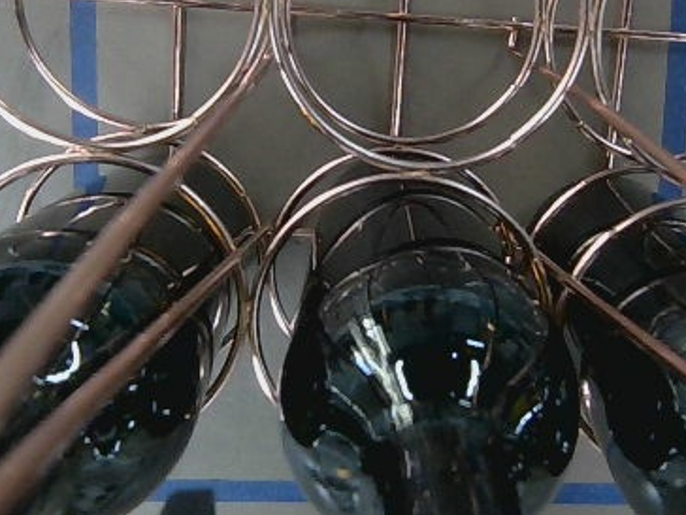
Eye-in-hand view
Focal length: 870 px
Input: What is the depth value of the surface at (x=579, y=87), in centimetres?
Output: 33.4 centimetres
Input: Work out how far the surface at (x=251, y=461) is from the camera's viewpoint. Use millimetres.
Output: 381 millimetres
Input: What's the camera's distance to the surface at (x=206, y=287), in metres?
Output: 0.234 metres
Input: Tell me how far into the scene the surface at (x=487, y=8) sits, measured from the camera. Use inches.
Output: 13.1 inches
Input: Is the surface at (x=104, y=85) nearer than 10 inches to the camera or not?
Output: no
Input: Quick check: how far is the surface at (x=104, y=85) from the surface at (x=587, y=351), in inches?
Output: 8.3 inches
